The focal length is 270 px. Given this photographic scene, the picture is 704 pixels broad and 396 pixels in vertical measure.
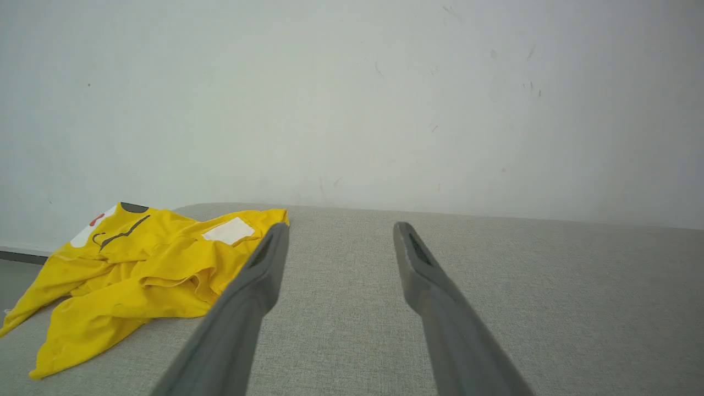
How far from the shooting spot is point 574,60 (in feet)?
1.494

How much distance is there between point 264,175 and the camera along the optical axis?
643 mm

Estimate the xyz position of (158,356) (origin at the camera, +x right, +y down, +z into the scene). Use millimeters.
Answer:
(-169, 144, 234)

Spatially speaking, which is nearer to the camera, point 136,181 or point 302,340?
point 302,340

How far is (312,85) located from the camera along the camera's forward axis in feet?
1.753

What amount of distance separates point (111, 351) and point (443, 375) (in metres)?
0.315

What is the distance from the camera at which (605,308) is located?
0.268m

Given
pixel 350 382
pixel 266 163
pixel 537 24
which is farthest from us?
pixel 266 163

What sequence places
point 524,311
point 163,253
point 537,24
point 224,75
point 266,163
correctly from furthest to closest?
point 266,163
point 224,75
point 537,24
point 163,253
point 524,311

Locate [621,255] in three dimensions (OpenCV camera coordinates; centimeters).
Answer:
(37.0, 8.5, 35.5)

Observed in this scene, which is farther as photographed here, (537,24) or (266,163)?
(266,163)

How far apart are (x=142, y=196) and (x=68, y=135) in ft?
0.741

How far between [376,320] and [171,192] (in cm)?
66.8

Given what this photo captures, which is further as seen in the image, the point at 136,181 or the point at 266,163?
the point at 136,181

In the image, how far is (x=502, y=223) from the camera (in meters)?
0.445

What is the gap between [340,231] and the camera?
0.409 meters

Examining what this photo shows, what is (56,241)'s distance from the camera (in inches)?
33.63

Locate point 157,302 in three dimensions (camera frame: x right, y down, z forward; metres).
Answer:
(-0.183, 0.104, 0.256)

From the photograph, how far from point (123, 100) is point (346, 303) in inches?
26.71

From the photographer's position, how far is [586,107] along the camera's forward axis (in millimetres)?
486

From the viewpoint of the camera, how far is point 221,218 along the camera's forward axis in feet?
1.389

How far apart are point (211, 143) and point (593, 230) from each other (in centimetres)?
75.1

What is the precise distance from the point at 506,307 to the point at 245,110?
1.855 ft
